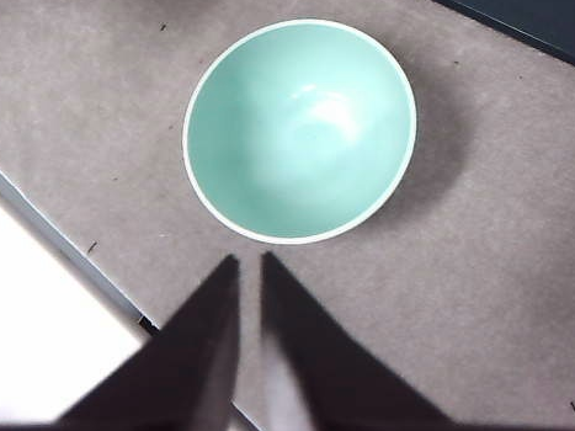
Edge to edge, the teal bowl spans 12.2 centimeters.
